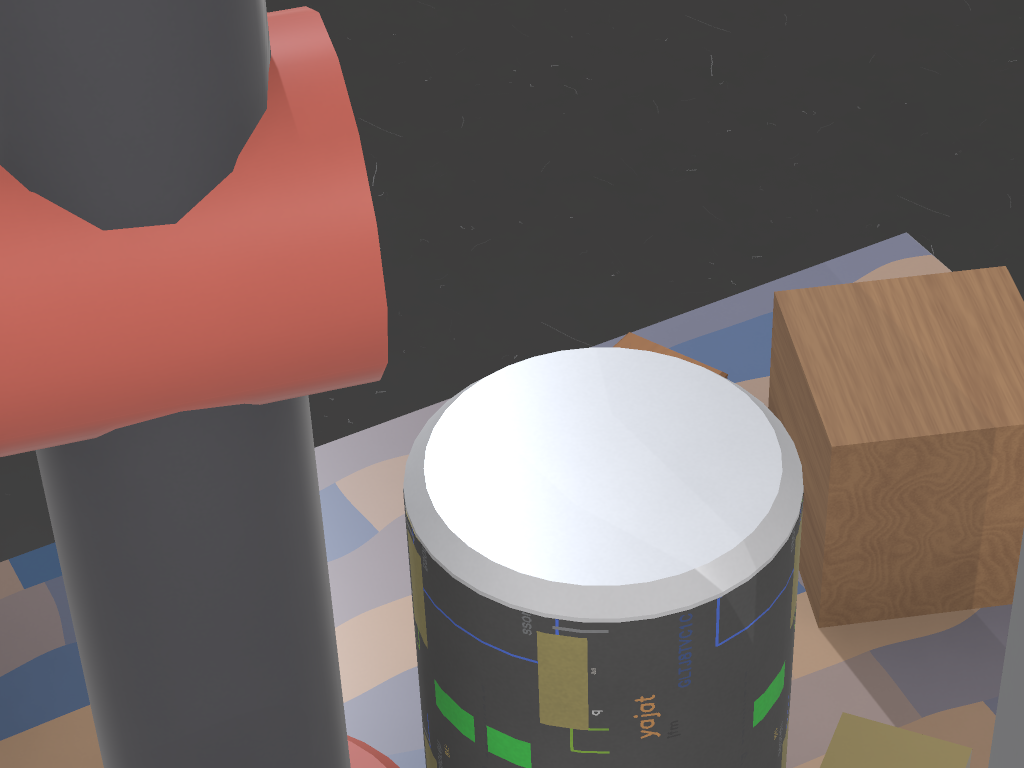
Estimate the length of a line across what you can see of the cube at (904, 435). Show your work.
Real size: about 8.0 cm
Edges: (887, 279), (924, 614)
Size in pixels = sqrt((924 - 887)^2 + (614 - 279)^2) = 337 px
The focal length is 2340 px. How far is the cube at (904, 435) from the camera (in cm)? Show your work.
Depth = focal length * real size / size in pixels = 2340 * 8.0 / 337 = 55.5 cm
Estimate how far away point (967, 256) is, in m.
2.055
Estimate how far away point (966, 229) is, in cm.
208.5
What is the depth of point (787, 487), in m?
0.426
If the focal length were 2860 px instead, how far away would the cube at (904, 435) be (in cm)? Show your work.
Depth = focal length * real size / size in pixels = 2860 * 8.0 / 337 = 67.9 cm
